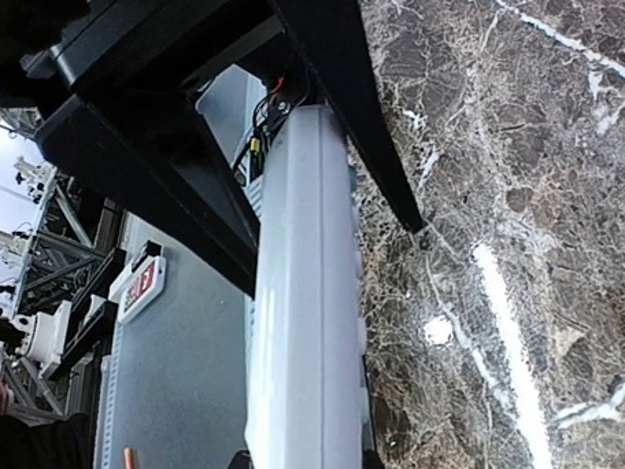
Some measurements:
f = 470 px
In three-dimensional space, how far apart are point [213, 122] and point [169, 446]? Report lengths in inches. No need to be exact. 18in
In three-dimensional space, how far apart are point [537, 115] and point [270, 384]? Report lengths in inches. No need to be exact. 10in
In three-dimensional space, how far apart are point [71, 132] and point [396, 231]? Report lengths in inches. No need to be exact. 10in
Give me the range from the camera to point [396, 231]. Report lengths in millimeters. 312mm
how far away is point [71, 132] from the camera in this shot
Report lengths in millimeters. 98mm
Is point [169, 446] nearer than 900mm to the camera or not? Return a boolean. True
